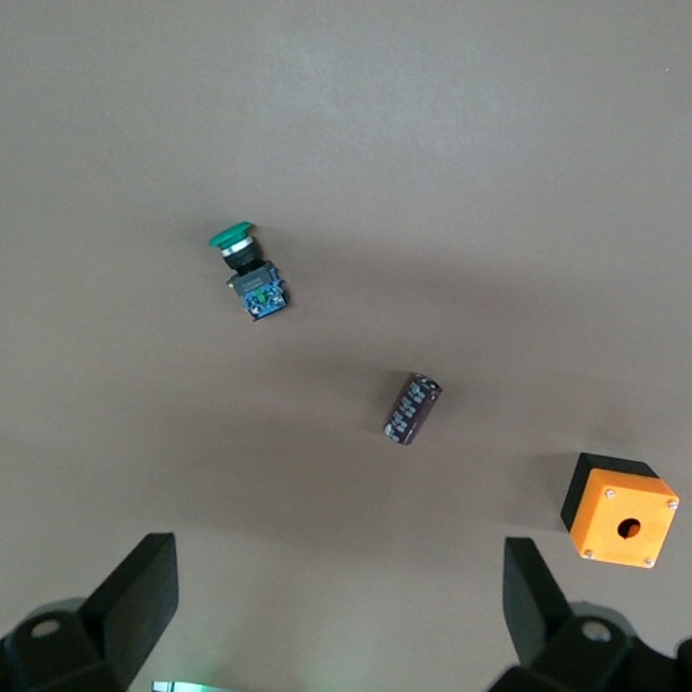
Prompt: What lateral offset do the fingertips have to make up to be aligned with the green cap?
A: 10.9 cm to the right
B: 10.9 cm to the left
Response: B: 10.9 cm to the left

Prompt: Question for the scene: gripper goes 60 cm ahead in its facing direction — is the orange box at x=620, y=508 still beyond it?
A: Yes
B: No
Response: B: No

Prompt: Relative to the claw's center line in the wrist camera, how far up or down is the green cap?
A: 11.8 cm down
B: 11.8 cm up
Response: B: 11.8 cm up

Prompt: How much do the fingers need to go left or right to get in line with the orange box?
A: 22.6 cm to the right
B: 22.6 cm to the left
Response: A: 22.6 cm to the right

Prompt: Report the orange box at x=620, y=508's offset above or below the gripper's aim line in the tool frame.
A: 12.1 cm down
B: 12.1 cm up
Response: A: 12.1 cm down

